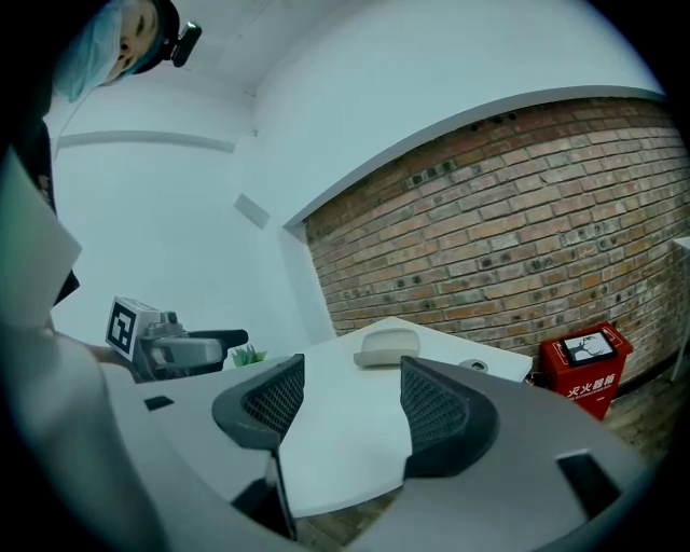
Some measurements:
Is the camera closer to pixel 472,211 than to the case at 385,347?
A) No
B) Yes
A) No
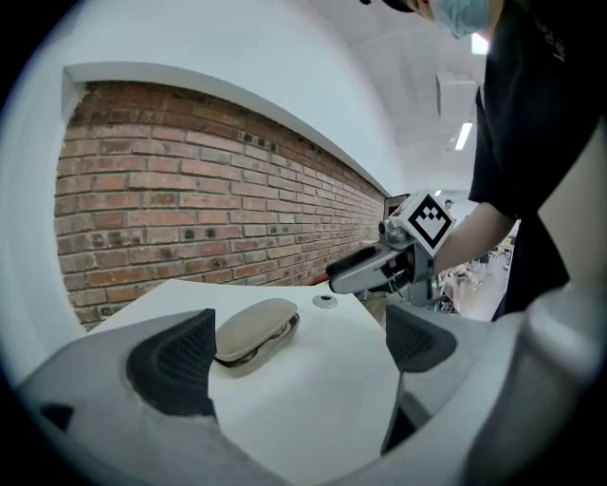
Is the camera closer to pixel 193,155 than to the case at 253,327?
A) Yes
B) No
B) No
